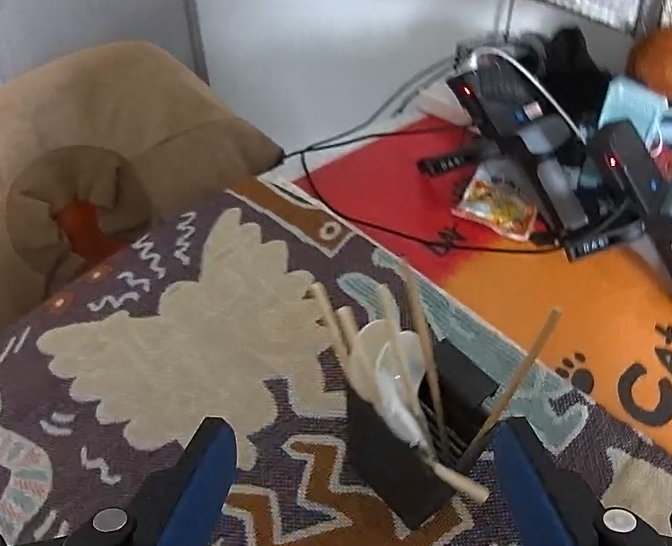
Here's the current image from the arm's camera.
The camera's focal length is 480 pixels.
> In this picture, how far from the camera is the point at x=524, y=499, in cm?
Somewhere near 8.8 cm.
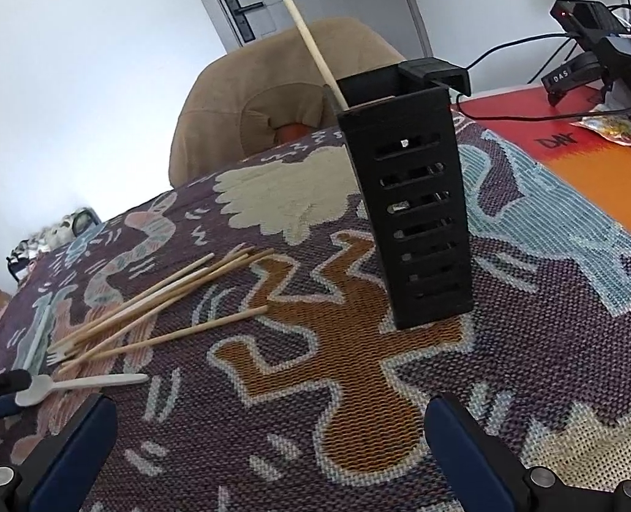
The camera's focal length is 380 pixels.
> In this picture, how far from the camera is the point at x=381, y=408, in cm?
Somewhere near 16.5 cm.
